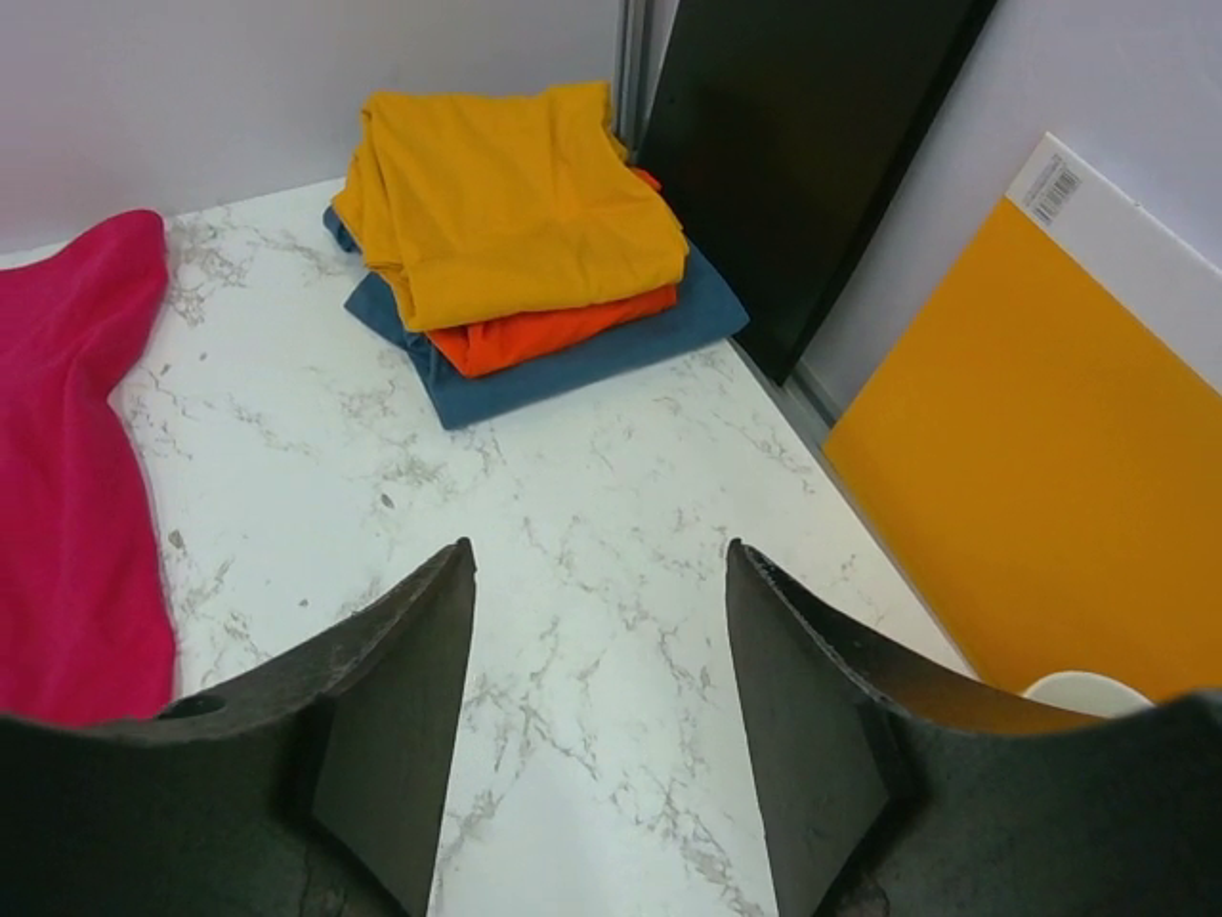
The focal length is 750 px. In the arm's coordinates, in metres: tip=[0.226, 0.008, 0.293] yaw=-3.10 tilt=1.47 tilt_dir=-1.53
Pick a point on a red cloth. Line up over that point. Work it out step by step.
Red cloth: pixel (86, 639)
Spot straight below the gripper: (587, 813)
Gap right in the picture ≈ -0.275 m
Gap up in the picture ≈ 0.083 m
Picture right, in the arm's axes = (cos(yaw), sin(yaw)) = (cos(-3.10), sin(-3.10)) = (-0.999, -0.042)
Picture up, in the arm's axes = (-sin(yaw), cos(yaw)) = (0.042, -0.999)
Move = gap right * picture right + gap up * picture up = -0.275 * (-0.999, -0.042) + 0.083 * (0.042, -0.999) = (0.278, -0.071) m
New position = tip + move = (0.226, 0.008) + (0.278, -0.071) = (0.504, -0.063) m
Length of the move = sqrt(0.278^2 + (-0.071)^2) = 0.287 m
Lined up already (within 0.02 m)? 0.287 >= 0.02, so no
